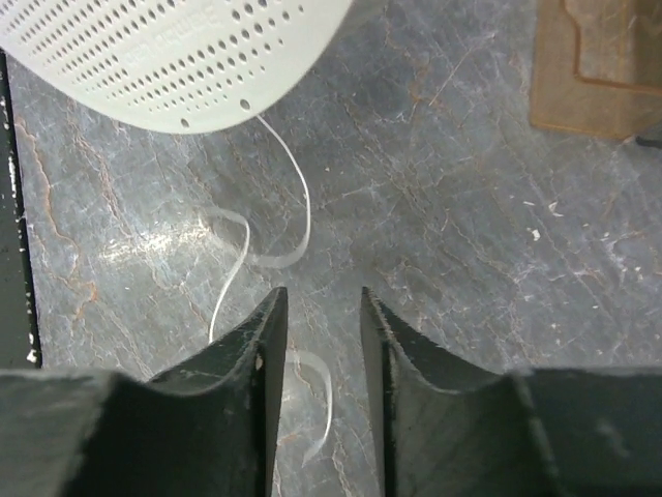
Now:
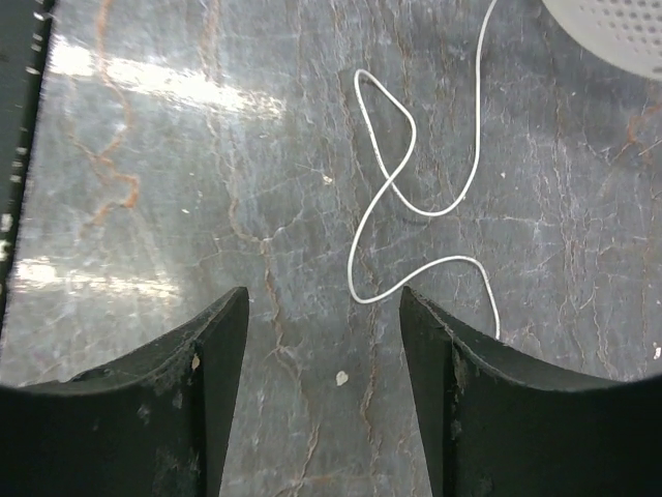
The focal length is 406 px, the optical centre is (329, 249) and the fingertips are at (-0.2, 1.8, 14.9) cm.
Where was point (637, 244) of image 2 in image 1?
[466, 164]
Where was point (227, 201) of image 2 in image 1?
[149, 271]
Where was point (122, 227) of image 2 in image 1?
[94, 313]
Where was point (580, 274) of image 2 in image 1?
[428, 206]
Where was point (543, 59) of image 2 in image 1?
[320, 86]
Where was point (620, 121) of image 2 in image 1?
[400, 92]
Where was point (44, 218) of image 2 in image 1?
[50, 327]
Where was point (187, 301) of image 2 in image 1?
[147, 343]
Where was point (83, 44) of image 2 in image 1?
[42, 222]
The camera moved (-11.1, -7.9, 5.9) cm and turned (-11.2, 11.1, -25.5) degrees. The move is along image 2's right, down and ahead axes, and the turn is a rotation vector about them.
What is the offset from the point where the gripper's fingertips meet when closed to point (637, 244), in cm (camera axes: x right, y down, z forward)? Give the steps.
In image 1: (466, 164)
Lens distortion: small
Corrected for the turn = (466, 164) rotated by (11.2, -11.1, 25.5) degrees = (429, 138)
Shift in x = 429 - 637 = -208 px
Pixels from centre = 429 - 329 = 100 px
Depth = (focal length * move right - pixels from centre * move ahead) / shift = (406 * (-11.1) - 100 * 5.9) / (-208) = (-4506.6 - 590) / (-208) = -5096.6 / (-208) = 24.5 cm
Right of the camera: about 18.9 cm
Down from the camera: about -0.3 cm
Offset = (right, down, depth) - fingertips = (18.9, -0.3, 24.5) - (-0.2, 1.8, 14.9) = (19.1, -2.1, 9.6) cm
Would closing now pinch that exact spot? no
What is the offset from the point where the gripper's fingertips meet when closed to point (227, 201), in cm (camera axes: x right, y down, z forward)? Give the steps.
In image 1: (149, 271)
Lens distortion: small
Corrected for the turn = (149, 271) rotated by (11.2, -11.1, 25.5) degrees = (68, 80)
Shift in x = 68 - 227 = -159 px
Pixels from centre = 68 - 329 = -261 px
Depth = (focal length * move right - pixels from centre * move ahead) / shift = (406 * (-11.1) - (-261) * 5.9) / (-159) = (-4506.6 - (-1539.9)) / (-159) = -2966.7 / (-159) = 18.7 cm
Right of the camera = (x - centre x) * depth / focal length = (227 - 329) * 18.7 / 406 = -4.7 cm
Down from the camera = (y - centre y) * depth / focal length = (201 - 249) * 18.7 / 406 = -2.2 cm
Offset = (right, down, depth) - fingertips = (-4.7, -2.2, 18.7) - (-0.2, 1.8, 14.9) = (-4.5, -4.0, 3.8) cm
Would closing now pinch that exact spot? no
